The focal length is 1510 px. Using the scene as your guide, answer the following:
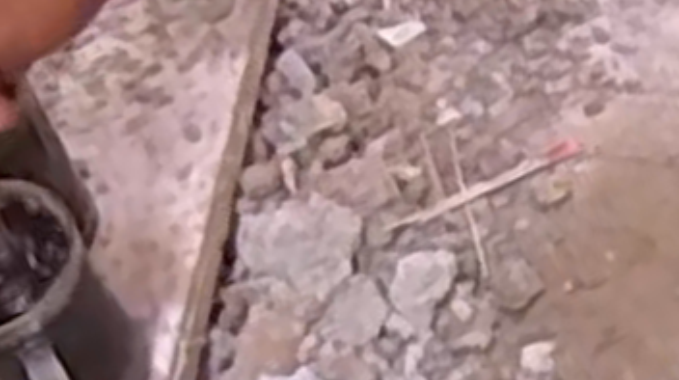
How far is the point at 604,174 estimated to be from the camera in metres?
0.703

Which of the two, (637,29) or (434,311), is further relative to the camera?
(637,29)

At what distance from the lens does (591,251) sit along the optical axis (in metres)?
0.683

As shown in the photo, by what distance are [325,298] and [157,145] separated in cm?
10.6

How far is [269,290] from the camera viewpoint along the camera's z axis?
26.58 inches

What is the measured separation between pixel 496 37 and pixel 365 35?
67 millimetres

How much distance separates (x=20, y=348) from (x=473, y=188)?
24.0cm

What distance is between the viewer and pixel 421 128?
2.405ft

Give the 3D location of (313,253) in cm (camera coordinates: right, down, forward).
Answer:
(-1.2, 2.9, 68.6)

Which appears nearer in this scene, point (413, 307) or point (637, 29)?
point (413, 307)

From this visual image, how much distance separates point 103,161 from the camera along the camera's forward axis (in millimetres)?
707

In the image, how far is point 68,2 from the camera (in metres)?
0.498

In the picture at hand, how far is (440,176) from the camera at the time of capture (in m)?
0.714

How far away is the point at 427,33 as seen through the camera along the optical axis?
2.526ft

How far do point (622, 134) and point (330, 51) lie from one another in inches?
6.13

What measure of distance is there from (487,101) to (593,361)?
0.150 m

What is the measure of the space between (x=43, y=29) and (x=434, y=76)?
0.285 m

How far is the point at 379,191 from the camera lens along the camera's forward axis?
2.323ft

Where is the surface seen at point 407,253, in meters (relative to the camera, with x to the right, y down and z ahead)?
(0.031, 0.029, 0.692)

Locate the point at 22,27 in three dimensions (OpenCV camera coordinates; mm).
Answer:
(-101, -52, 500)
